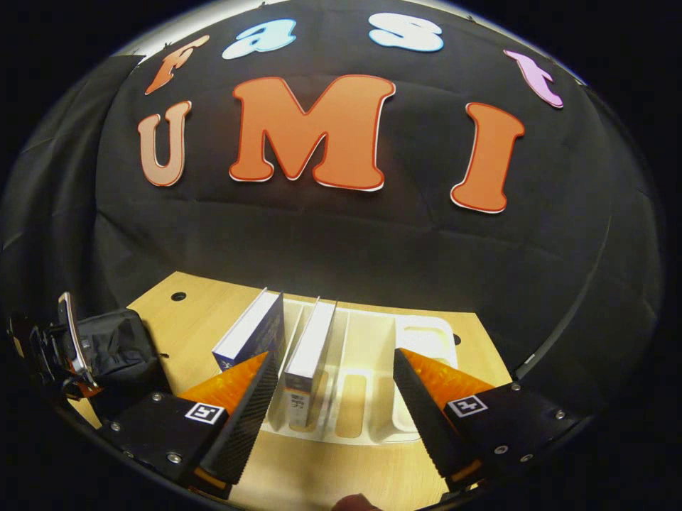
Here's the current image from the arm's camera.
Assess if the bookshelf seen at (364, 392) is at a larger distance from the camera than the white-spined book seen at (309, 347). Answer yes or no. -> yes
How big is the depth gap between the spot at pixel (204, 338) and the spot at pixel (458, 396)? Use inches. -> 14.9 inches
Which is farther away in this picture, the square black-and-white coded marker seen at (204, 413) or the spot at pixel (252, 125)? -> the spot at pixel (252, 125)
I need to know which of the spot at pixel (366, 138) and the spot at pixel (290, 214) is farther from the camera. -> the spot at pixel (290, 214)
